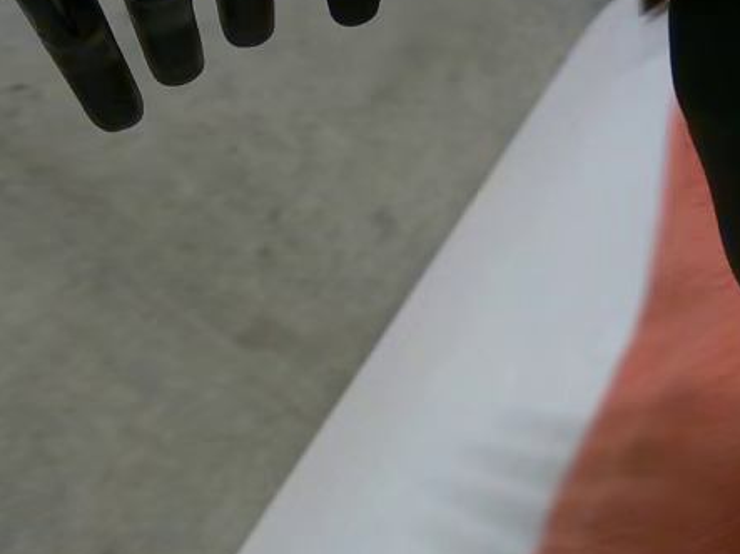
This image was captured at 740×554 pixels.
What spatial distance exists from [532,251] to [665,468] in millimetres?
273

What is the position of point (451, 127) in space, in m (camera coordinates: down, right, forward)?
(-0.176, 0.096, 0.769)

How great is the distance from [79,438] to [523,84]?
636 mm

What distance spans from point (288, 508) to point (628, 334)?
371 mm

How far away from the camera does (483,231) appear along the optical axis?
0.649 metres

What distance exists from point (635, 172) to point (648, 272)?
0.401ft

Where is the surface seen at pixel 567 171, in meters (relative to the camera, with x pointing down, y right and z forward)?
(-0.092, 0.170, 0.564)

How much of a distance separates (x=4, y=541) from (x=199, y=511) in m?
0.162

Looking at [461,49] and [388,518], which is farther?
[461,49]

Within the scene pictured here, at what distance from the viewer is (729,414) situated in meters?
0.246

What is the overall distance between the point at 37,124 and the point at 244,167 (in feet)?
0.637

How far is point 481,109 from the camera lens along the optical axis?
0.787m

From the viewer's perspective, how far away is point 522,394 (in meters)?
0.382

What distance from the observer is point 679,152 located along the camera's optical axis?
1.356ft

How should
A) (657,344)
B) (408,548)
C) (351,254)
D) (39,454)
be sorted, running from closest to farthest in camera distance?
(657,344)
(408,548)
(39,454)
(351,254)

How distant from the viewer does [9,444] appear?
1.850ft

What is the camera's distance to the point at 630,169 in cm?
45.9

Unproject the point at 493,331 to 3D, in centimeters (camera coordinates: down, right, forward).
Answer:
(3.9, 8.9, 47.1)

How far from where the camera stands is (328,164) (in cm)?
70.6

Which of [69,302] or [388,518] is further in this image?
[69,302]

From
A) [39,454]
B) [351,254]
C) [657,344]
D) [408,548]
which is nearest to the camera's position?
[657,344]

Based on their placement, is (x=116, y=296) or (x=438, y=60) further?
(x=438, y=60)

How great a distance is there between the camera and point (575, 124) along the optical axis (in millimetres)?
631
